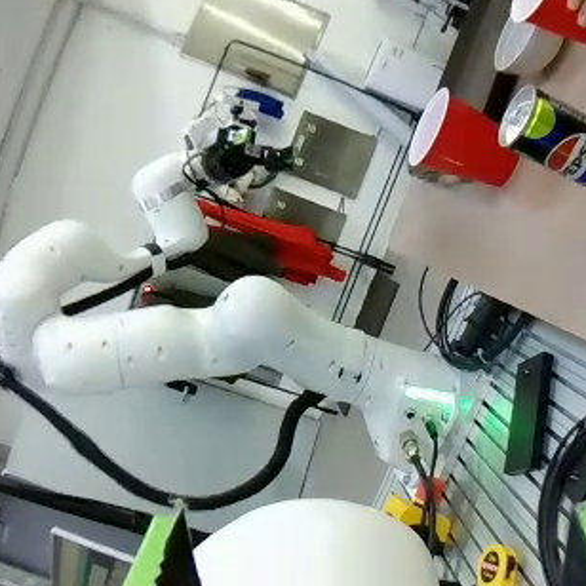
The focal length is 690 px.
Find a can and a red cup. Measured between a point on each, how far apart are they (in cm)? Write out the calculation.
Can: pixel (543, 130), depth ≈ 47.5 cm
Red cup: pixel (455, 141), depth ≈ 75.8 cm
Difference across the image ≈ 7.2 cm
Depth difference = 75.8 - 47.5 = 28.3 cm
Straight-line distance = √(difference across the image² + depth difference²) = √(7.2² + 28.3²) = 29.2 cm
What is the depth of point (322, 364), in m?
1.01
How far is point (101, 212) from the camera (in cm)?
445.7
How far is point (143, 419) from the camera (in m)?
4.77
